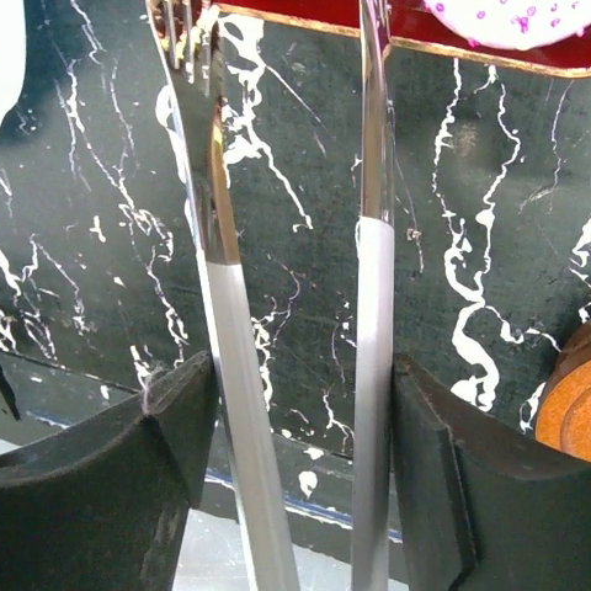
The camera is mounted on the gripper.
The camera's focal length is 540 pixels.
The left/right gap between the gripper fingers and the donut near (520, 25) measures 0.063 meters to the right.
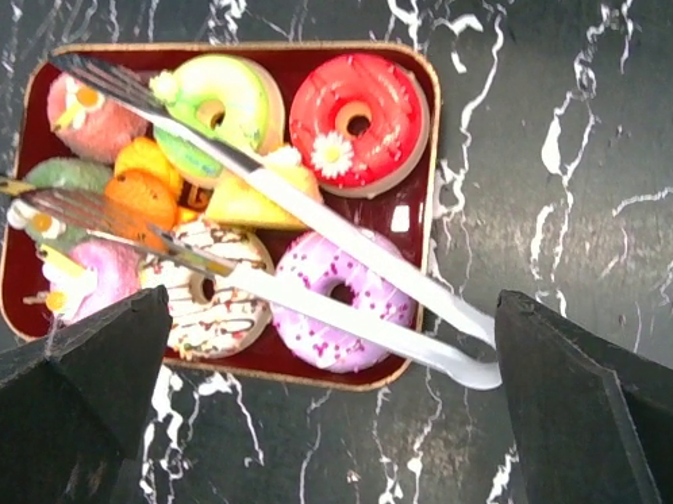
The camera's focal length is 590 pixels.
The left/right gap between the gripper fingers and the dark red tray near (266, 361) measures 0.038 meters to the left.
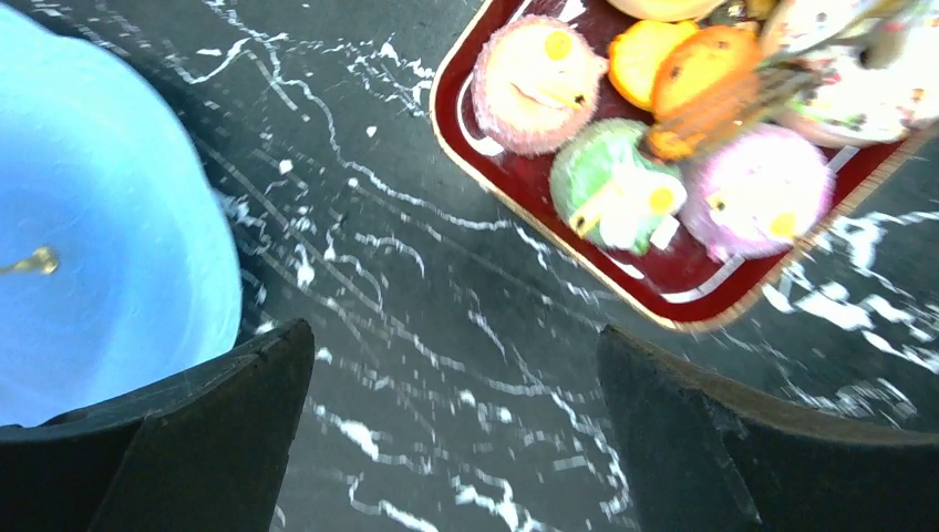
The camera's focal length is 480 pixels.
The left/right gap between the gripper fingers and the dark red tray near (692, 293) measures 0.112 meters to the right.
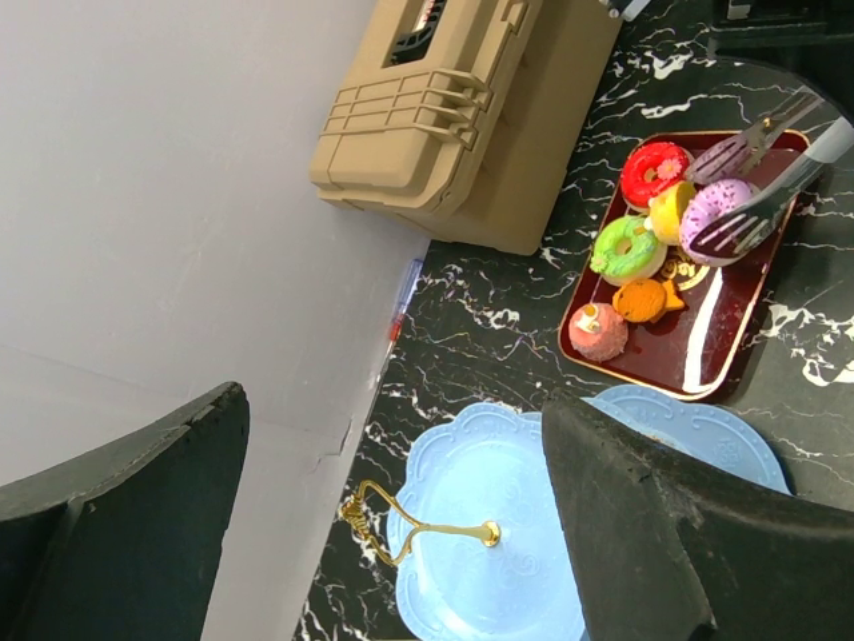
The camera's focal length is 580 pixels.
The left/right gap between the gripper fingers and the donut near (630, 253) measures 0.213 meters to the right.
